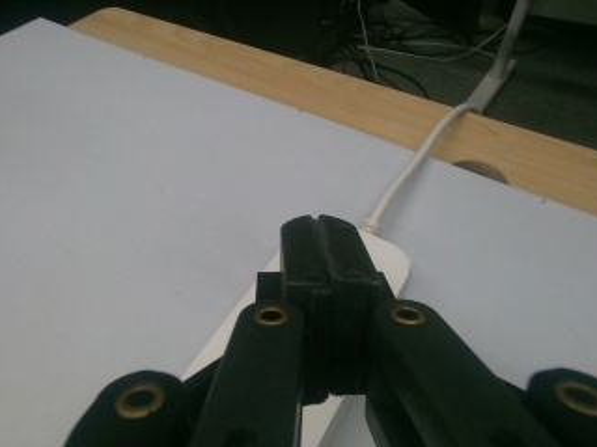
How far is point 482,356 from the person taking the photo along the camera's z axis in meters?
0.222

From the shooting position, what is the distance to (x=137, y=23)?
535 mm

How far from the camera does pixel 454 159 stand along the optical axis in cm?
34.9

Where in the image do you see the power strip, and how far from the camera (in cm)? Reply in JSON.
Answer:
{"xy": [388, 261], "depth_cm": 22.5}

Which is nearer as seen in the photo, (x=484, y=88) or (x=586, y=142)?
(x=586, y=142)

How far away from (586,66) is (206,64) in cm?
173.0

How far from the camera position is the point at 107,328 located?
22.9cm

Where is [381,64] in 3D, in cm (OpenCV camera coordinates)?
(34.9, -67.8, 174.5)

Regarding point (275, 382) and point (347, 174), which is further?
point (347, 174)

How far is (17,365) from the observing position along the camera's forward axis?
8.47 inches

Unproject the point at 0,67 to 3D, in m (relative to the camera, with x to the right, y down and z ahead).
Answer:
(-0.335, -0.176, 0.432)

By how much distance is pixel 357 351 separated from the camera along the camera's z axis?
79 millimetres

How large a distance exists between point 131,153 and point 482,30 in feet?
5.983

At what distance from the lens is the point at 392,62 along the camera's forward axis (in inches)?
68.73

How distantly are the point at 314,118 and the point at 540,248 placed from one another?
19.9 centimetres

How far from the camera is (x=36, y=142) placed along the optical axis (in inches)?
13.59

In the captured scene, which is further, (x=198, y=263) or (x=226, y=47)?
(x=226, y=47)

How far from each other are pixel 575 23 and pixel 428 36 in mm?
549
